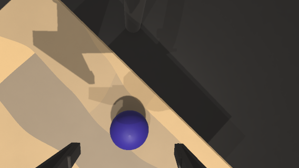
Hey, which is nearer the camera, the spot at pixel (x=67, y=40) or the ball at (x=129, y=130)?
the ball at (x=129, y=130)
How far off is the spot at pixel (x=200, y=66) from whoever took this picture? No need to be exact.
1020 mm
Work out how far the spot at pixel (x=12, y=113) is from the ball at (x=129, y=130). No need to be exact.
128 mm
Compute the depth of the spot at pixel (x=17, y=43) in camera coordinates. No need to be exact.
169 mm
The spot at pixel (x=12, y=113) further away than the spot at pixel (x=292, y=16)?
no
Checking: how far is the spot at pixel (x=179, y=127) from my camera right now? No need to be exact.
193 mm
